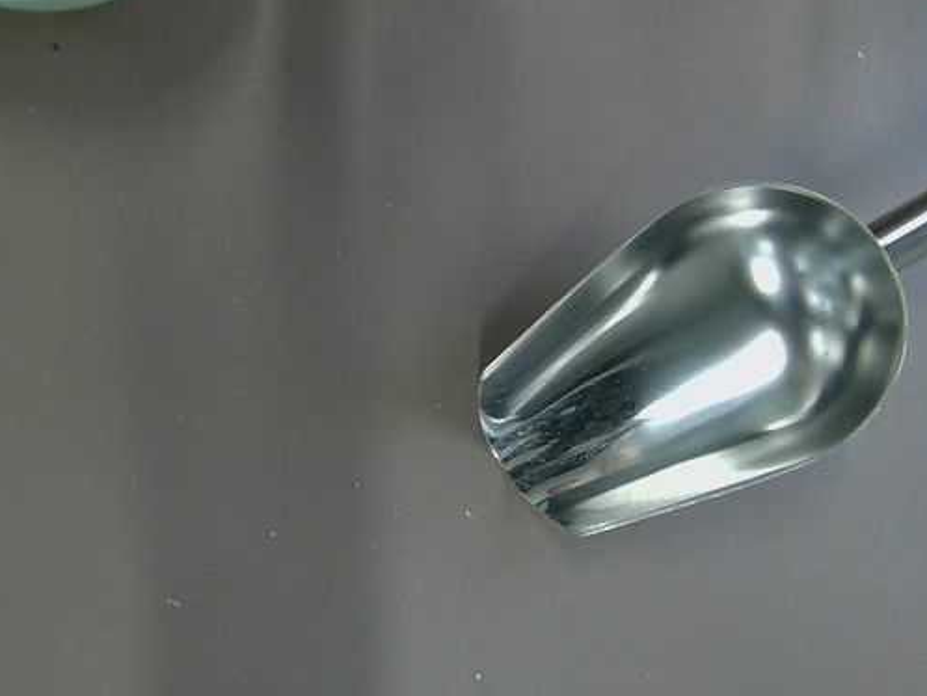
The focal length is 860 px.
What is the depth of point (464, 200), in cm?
32.1
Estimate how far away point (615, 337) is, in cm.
29.6
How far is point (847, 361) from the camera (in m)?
0.288
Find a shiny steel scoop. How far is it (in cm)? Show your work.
Pixel: (734, 341)
Opposite edges: (745, 187), (834, 445)
Apparent size = √((834 - 745)² + (445 - 187)²) = 273 px
Real size ≈ 9.1 cm
Depth = focal length × real size / apparent size = 860 × 9.1 / 273 = 28.7 cm
